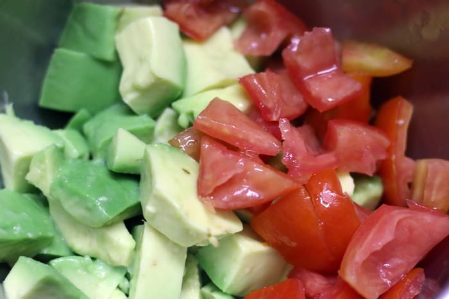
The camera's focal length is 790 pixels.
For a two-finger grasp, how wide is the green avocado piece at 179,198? 1.5 centimeters
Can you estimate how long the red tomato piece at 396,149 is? 2.7 centimeters
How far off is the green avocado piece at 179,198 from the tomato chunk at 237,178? 1.4 centimeters
